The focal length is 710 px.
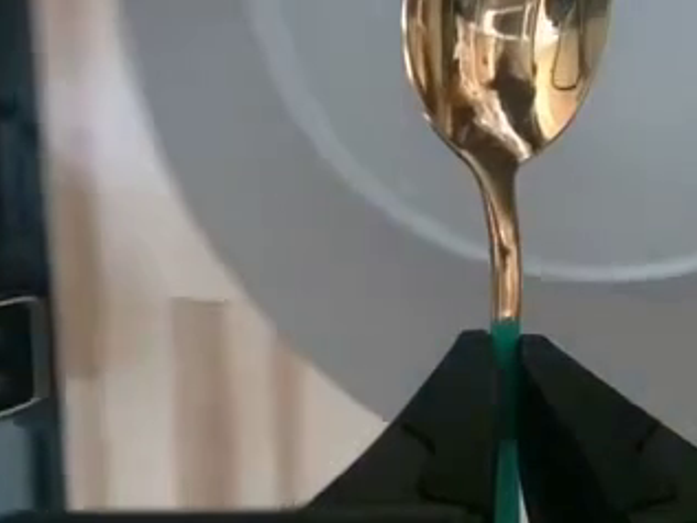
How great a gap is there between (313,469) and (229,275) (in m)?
0.083

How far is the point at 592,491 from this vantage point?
2.53 inches

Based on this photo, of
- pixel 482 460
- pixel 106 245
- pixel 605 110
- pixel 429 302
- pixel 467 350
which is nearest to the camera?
pixel 482 460

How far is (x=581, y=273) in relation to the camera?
0.229 m

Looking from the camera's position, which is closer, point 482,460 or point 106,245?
point 482,460

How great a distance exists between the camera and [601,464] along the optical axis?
0.065 meters

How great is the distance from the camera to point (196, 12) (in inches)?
10.93

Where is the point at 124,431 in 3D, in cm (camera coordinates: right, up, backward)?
(-9.5, -7.3, -32.3)

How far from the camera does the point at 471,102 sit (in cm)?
10.7

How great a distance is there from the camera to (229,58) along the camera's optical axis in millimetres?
274

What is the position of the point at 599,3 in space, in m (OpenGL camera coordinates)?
(0.037, 0.038, -0.100)

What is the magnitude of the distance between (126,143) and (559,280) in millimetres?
182

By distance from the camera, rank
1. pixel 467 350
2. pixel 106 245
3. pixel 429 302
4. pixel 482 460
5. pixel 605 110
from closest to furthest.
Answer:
pixel 482 460 < pixel 467 350 < pixel 605 110 < pixel 429 302 < pixel 106 245

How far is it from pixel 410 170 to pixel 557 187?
5.1 cm

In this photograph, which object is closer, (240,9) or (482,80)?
(482,80)

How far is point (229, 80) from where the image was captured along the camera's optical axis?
0.903 ft

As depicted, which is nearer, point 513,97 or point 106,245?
point 513,97

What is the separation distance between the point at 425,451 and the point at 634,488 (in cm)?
1.9

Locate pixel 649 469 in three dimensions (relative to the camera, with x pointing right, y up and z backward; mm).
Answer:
(27, -19, -63)

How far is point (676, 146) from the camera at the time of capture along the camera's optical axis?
0.688ft

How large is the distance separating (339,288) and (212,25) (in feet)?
0.363

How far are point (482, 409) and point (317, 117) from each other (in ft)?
0.647

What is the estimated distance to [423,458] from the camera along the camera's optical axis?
6.8 centimetres
